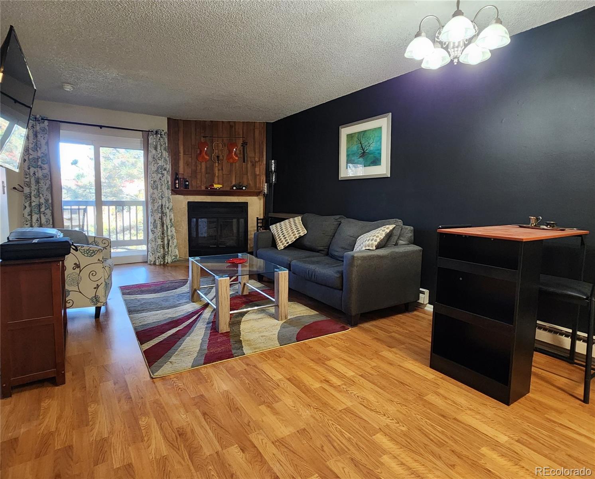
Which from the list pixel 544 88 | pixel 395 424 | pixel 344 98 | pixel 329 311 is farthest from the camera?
pixel 344 98

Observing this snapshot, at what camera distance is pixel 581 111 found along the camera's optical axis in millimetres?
2281

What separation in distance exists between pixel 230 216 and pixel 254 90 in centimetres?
244

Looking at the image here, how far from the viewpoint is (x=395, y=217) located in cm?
366

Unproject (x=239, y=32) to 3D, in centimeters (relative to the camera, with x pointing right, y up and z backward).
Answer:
(-48, 170, -265)

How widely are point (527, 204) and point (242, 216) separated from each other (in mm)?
4472

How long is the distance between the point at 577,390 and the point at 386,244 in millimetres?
1695

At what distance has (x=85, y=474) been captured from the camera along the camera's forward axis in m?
1.29

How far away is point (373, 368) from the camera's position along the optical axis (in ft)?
7.08

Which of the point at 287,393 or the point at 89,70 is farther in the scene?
the point at 89,70

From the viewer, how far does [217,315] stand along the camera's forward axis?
2.63 meters

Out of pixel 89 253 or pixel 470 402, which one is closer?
pixel 470 402

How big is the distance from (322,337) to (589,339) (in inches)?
65.7

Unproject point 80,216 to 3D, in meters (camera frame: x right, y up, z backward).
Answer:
(-3.40, 0.37, -5.08)

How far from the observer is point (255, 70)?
3.46m

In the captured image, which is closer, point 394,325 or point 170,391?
point 170,391

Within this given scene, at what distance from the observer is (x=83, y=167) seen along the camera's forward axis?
501 centimetres

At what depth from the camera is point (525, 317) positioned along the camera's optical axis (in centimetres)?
180

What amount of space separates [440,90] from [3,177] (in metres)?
4.54

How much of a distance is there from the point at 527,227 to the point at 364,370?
149 centimetres

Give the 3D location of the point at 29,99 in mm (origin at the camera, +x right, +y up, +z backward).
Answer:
(-2030, 1059, -2455)

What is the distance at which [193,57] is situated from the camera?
10.2 ft

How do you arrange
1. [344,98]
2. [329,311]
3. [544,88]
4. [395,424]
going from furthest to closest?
[344,98]
[329,311]
[544,88]
[395,424]
